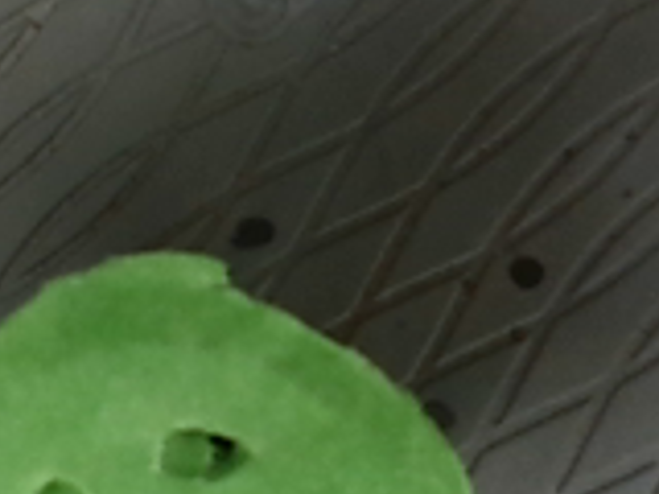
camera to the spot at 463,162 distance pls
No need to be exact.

6 in

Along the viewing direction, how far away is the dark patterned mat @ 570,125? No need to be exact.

6 in

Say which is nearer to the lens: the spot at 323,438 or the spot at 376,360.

The spot at 323,438

